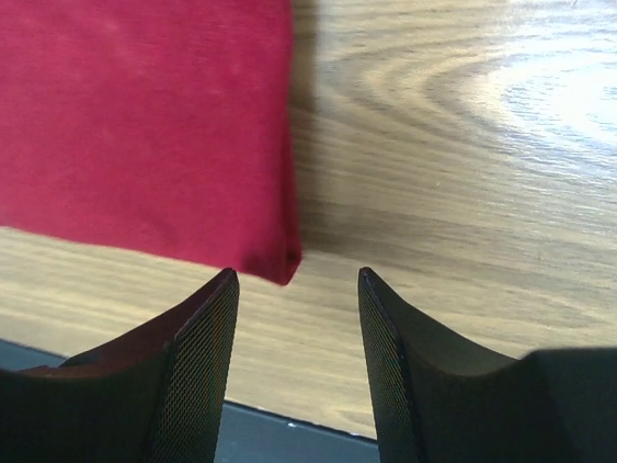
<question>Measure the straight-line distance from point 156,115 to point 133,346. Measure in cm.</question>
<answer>8.0 cm.</answer>
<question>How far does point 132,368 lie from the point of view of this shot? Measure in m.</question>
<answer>0.070 m.</answer>
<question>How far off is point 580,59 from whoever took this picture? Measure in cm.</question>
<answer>10.4 cm.</answer>
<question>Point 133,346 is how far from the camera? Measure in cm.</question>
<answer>8.5 cm.</answer>
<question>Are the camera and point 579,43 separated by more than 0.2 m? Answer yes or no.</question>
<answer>No.</answer>
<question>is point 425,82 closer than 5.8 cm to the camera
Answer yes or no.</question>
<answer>No.</answer>
